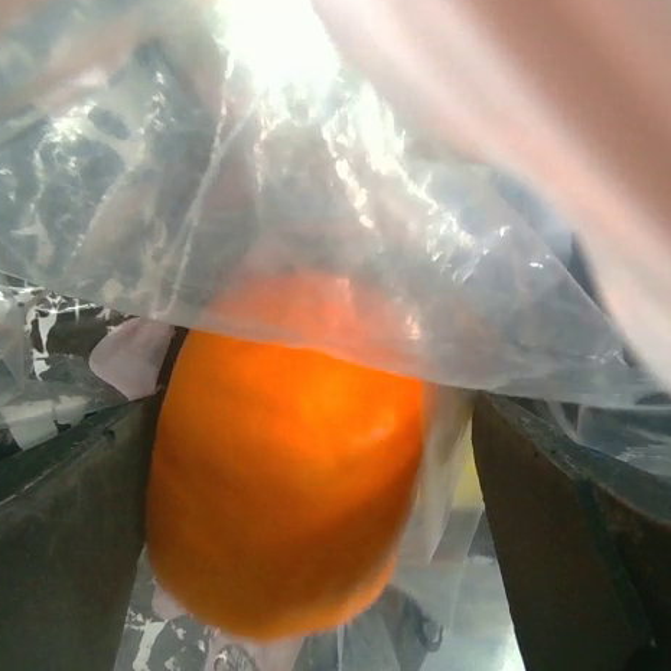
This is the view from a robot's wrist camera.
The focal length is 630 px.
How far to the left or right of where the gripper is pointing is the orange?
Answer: Left by 0.5cm
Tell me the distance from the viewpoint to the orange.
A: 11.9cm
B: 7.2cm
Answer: A
